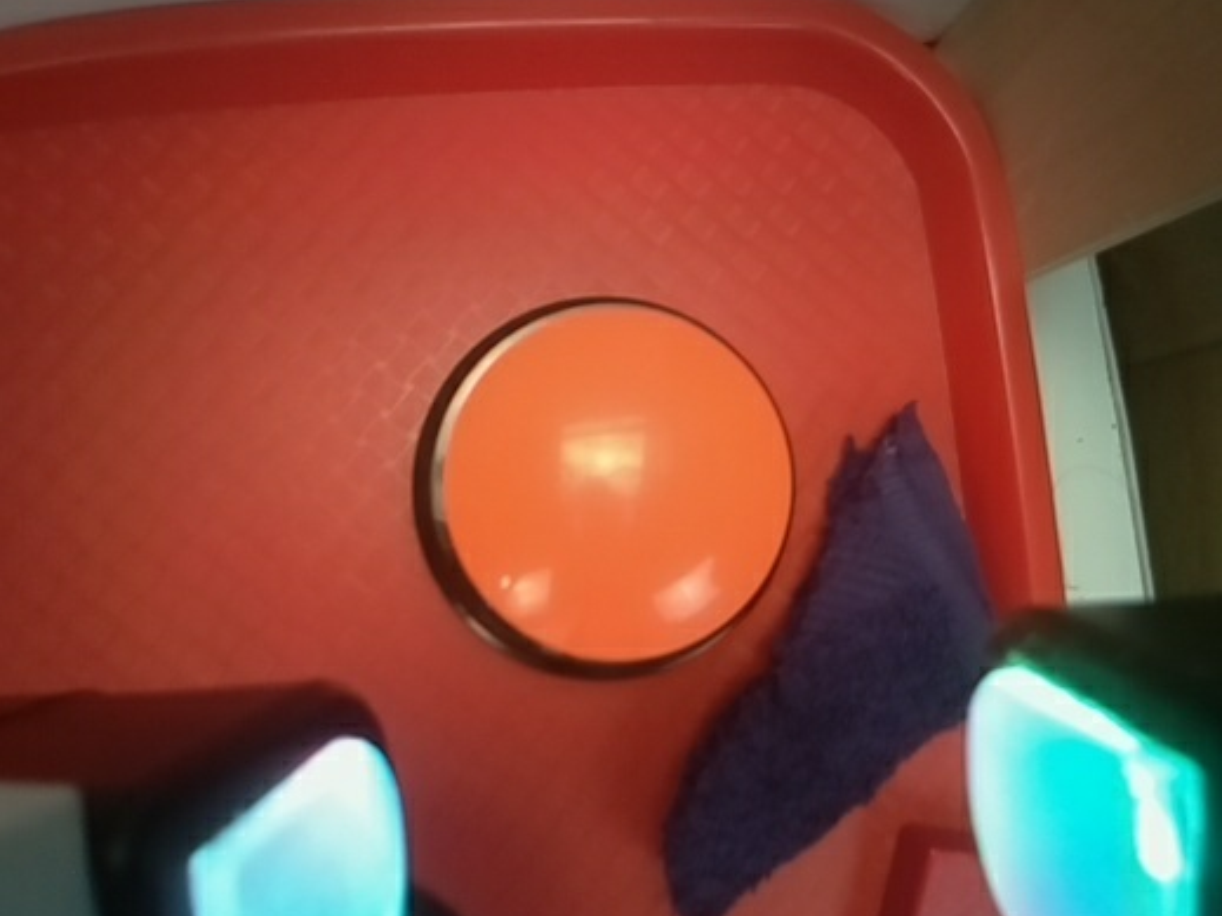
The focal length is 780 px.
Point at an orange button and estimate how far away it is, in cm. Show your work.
Location: (606, 465)
Opposite edges: (417, 486), (792, 486)
Span in the image = 792 − 417 = 375 px
Real span ≈ 7.8 cm
Distance = focal length × real span / span in the image = 780 × 7.8 / 375 = 16.2 cm
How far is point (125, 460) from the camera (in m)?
0.169
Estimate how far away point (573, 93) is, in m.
0.199
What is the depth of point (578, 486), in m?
0.157
